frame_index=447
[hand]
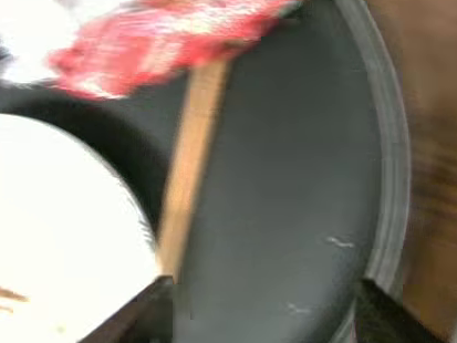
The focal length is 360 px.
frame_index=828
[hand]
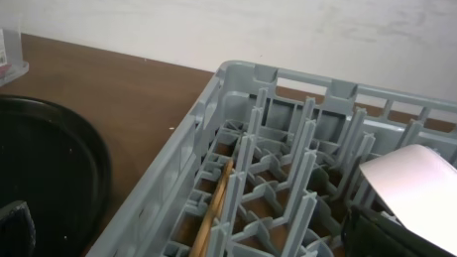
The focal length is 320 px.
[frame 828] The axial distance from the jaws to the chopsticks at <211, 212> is 15.4cm.
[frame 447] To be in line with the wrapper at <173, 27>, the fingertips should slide 4.5cm to the left.
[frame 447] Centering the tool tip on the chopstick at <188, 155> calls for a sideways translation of 4.2cm to the left.
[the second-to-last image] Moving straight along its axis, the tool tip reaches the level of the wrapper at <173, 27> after 12.6cm.
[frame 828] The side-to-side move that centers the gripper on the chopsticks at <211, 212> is 2.5cm to the right.
